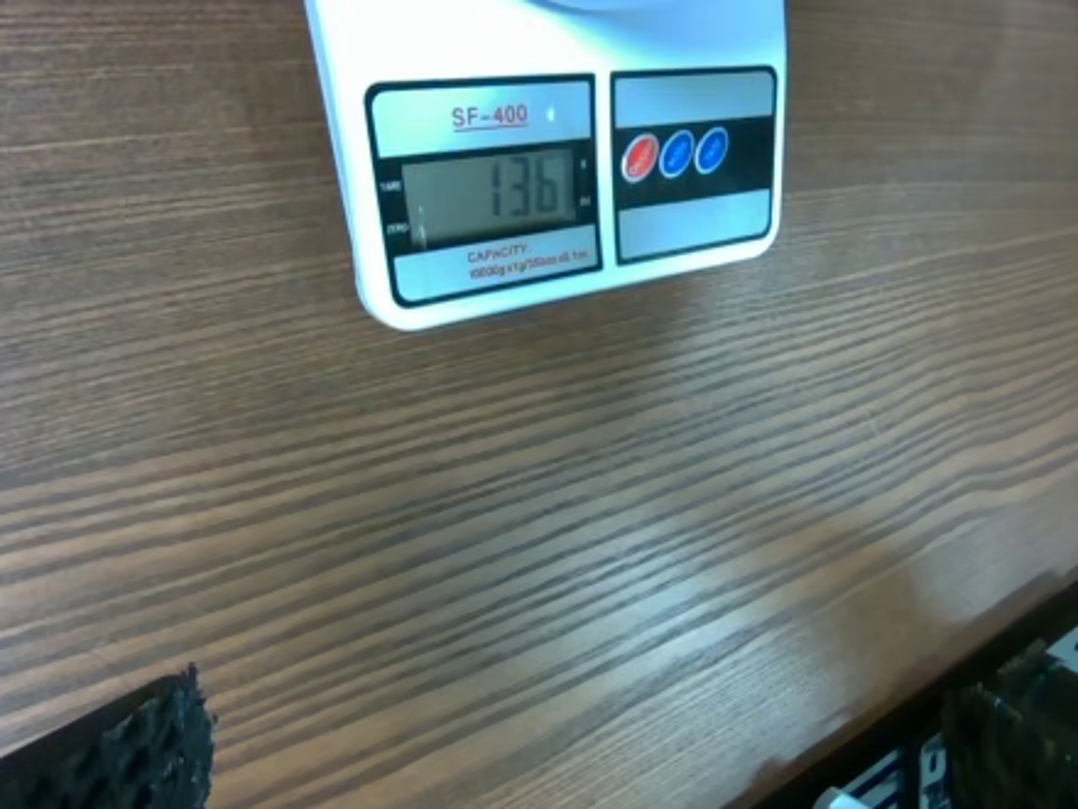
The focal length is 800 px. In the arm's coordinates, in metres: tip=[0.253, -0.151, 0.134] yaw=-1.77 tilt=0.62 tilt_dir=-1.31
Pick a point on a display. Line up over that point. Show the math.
Display: pixel (478, 197)
Going straight down, the gripper lands at: (302, 474)
Gap right in the picture ≈ 0.046 m
Gap up in the picture ≈ 0.075 m
Picture right, in the arm's axes = (cos(yaw), sin(yaw)) = (cos(-1.77), sin(-1.77)) = (-0.198, -0.980)
Picture up, in the arm's axes = (-sin(yaw), cos(yaw)) = (0.980, -0.198)
Move = gap right * picture right + gap up * picture up = 0.046 * (-0.198, -0.980) + 0.075 * (0.980, -0.198) = (0.064, -0.060) m
New position = tip + move = (0.253, -0.151) + (0.064, -0.060) = (0.317, -0.211) m
Distance to move = sqrt(0.064^2 + (-0.060)^2) = 0.088 m
Lined up already (within 0.02 m)? 0.088 >= 0.02, so no
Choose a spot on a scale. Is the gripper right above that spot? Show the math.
Scale: pixel (559, 131)
Going straight down, the gripper lands at: (302, 474)
Gap right in the picture ≈ 0.070 m
Gap up in the picture ≈ 0.094 m
Picture right, in the arm's axes = (cos(yaw), sin(yaw)) = (cos(-1.77), sin(-1.77)) = (-0.198, -0.980)
Picture up, in the arm's axes = (-sin(yaw), cos(yaw)) = (0.980, -0.198)
Move = gap right * picture right + gap up * picture up = 0.070 * (-0.198, -0.980) + 0.094 * (0.980, -0.198) = (0.078, -0.087) m
New position = tip + move = (0.253, -0.151) + (0.078, -0.087) = (0.331, -0.238) m
Distance to move = sqrt(0.078^2 + (-0.087)^2) = 0.117 m
Lined up (within 0.02 m)? 0.117 >= 0.02, so no
